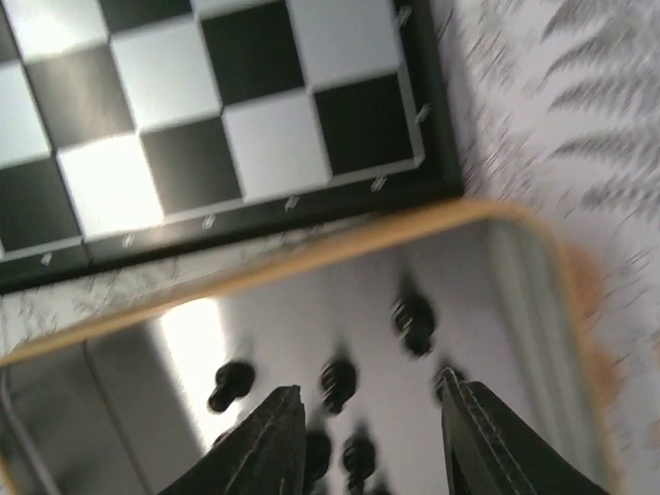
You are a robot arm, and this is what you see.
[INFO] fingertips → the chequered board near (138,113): 13 centimetres
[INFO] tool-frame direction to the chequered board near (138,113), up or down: up
